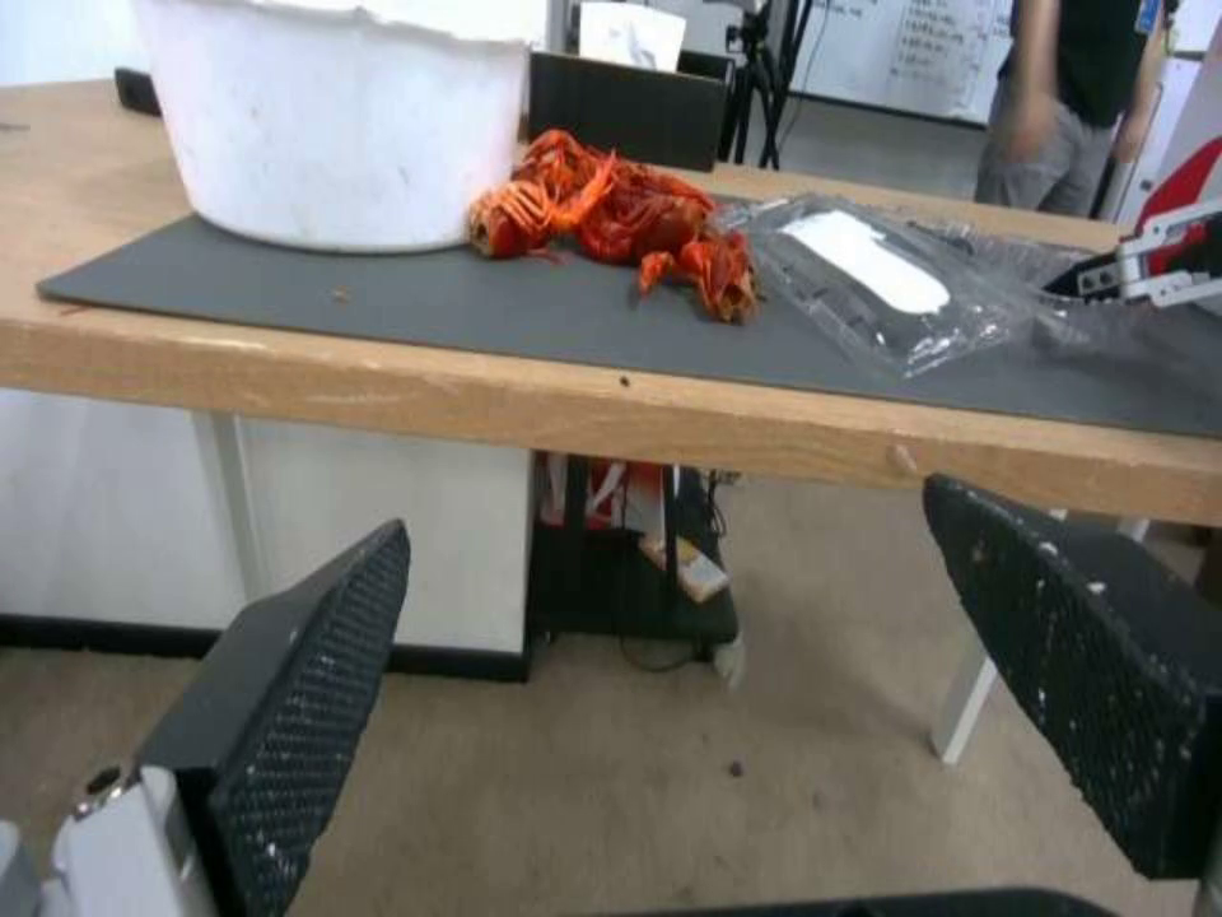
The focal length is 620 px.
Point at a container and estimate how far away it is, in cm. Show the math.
Location: (337, 125)
Edge pixels: (167, 126), (518, 126)
Span in the image = 518 - 167 = 351 px
Physical span ~ 18.6 cm
Distance = focal length * physical span / span in the image = 620 * 18.6 / 351 = 32.9 cm
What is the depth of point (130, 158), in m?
0.446
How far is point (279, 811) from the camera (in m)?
0.075
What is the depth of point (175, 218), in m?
0.348
